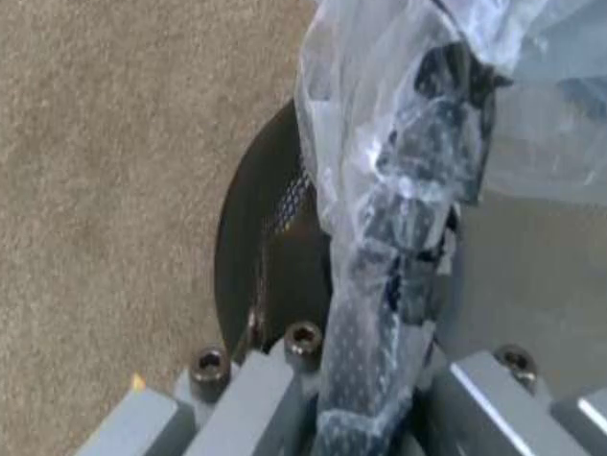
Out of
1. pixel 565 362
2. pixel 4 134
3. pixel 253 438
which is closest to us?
pixel 253 438

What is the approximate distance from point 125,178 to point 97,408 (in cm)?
13.6

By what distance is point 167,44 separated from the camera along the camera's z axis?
0.37m

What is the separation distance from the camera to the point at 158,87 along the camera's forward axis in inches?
14.63

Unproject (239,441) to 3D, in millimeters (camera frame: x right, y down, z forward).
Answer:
(-10, 26, 74)

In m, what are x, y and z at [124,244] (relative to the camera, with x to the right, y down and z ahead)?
(-0.142, 0.010, 0.362)

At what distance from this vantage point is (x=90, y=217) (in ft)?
1.17

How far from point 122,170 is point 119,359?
11.2cm

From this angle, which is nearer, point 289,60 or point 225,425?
point 225,425

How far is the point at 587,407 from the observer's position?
3.17 inches

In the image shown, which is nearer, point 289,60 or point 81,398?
point 81,398

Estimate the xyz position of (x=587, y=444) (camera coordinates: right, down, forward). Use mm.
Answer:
(48, 27, 79)

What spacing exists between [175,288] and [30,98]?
0.16 metres

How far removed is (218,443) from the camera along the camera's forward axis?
0.07 meters

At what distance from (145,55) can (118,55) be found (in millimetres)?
21

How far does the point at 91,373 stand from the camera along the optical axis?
0.35 metres

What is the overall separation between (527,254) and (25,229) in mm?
348

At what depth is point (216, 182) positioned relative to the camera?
37.8cm

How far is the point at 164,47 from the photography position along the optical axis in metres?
0.37

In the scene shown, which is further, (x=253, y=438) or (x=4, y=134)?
(x=4, y=134)

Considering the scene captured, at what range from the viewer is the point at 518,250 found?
26.3cm

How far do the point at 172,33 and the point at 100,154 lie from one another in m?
0.09

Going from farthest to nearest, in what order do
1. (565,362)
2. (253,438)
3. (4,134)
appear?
(4,134)
(565,362)
(253,438)
